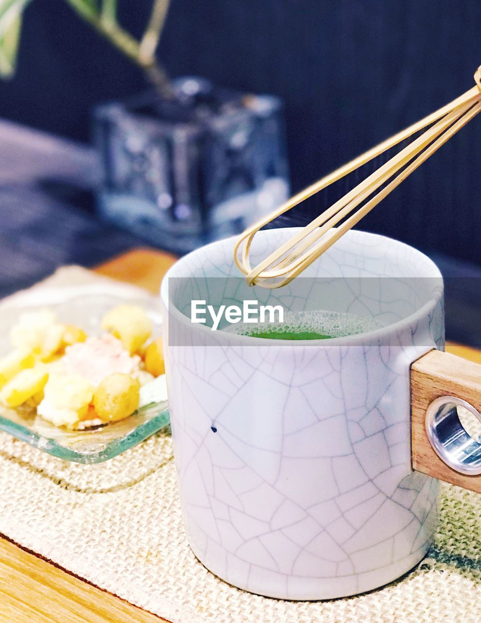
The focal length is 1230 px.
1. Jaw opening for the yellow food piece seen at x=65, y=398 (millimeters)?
19 millimeters wide.
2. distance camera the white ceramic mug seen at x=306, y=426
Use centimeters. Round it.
Maybe 33 centimeters.
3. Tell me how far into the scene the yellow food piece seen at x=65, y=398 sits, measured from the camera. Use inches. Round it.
I'd estimate 16 inches.
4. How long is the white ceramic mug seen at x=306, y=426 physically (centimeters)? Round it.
It's 10 centimeters long.
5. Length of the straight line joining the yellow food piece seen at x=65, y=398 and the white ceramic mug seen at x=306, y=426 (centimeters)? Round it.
Close to 11 centimeters.
